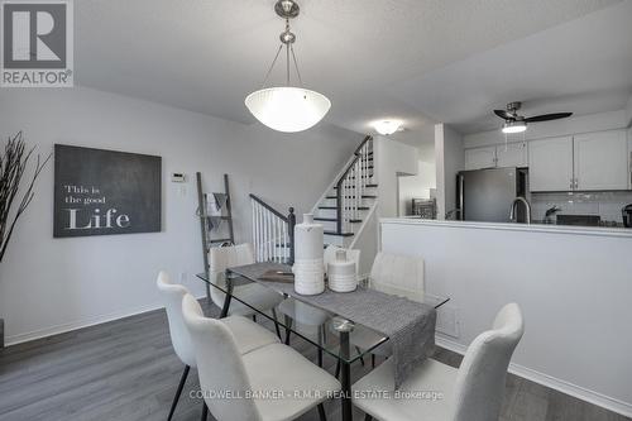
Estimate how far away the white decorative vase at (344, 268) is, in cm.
160.5
